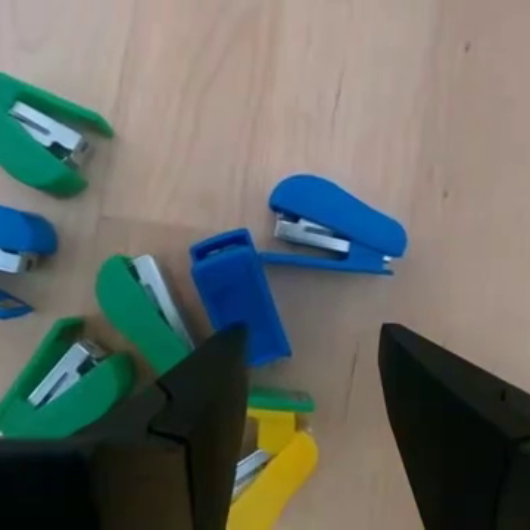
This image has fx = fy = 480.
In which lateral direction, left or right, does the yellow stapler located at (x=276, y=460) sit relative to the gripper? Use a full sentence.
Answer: Relative to my fingers, the yellow stapler located at (x=276, y=460) is on my left.
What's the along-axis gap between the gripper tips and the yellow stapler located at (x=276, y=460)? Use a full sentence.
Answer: Depth-wise, along the approach, the yellow stapler located at (x=276, y=460) lies in front of the fingers by 0.6 centimeters.
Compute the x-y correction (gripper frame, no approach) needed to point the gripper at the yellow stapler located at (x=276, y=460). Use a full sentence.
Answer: In the gripper frame, pointing the fingers straight at the yellow stapler located at (x=276, y=460) calls for a shift of 1.0 centimeters to the left and 3.8 centimeters down.
